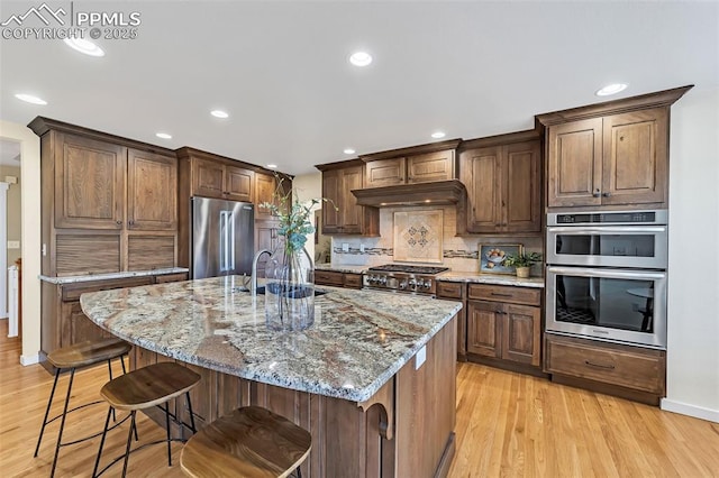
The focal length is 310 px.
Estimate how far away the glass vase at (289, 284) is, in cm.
146.8
